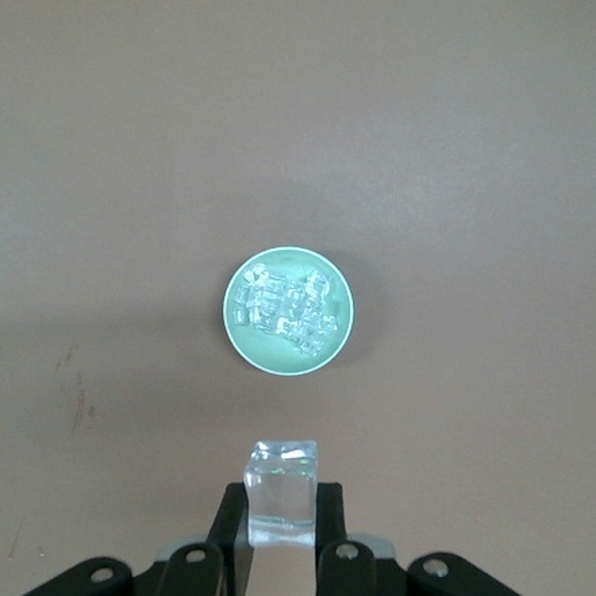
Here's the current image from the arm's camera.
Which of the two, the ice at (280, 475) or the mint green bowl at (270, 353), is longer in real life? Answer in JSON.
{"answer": "mint green bowl"}

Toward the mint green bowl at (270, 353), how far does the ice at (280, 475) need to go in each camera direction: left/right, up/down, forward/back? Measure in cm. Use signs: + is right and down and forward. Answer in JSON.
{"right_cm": -4.0, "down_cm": -1.0, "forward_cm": 41.9}

